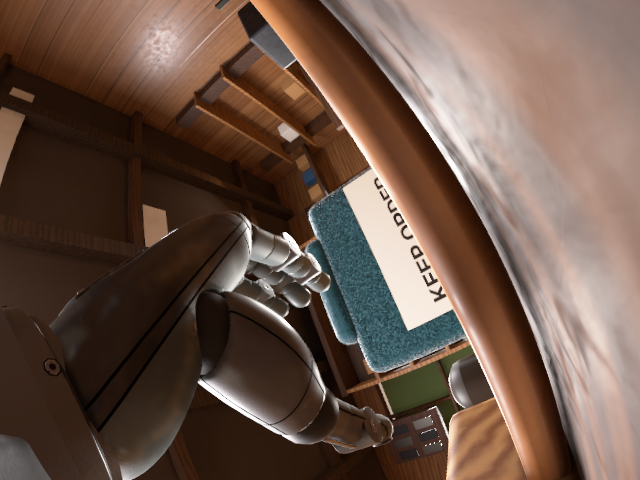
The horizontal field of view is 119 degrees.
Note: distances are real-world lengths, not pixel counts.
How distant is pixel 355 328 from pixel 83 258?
2.064 meters

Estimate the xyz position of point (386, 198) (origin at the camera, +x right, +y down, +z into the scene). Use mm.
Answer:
(212, -132, 956)

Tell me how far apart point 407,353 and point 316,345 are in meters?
3.064

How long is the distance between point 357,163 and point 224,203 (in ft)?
6.660

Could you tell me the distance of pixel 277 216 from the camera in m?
4.735

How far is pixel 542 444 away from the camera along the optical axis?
0.125 m

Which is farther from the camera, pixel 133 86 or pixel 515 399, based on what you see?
pixel 133 86

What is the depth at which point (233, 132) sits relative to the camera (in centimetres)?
390.0

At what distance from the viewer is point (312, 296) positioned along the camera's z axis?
11.887ft

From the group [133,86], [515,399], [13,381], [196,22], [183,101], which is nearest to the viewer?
[13,381]

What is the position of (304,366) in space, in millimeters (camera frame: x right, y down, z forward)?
(-5, 41, 95)

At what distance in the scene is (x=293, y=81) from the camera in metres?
3.287

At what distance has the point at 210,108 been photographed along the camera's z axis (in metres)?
3.188

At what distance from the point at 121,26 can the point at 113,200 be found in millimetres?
1726

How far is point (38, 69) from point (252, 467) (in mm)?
4324

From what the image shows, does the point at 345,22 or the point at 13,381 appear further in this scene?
the point at 345,22

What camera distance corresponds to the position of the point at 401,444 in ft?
10.098

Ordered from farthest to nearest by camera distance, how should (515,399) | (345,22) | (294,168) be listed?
(294,168), (345,22), (515,399)

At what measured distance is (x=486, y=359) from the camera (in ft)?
0.452

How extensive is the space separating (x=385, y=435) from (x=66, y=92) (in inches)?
149.39

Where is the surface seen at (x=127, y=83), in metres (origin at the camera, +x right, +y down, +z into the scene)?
(-2.098, -1.706, 2.588)

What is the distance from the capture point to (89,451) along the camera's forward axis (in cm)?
3.6

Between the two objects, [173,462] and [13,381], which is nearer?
[13,381]
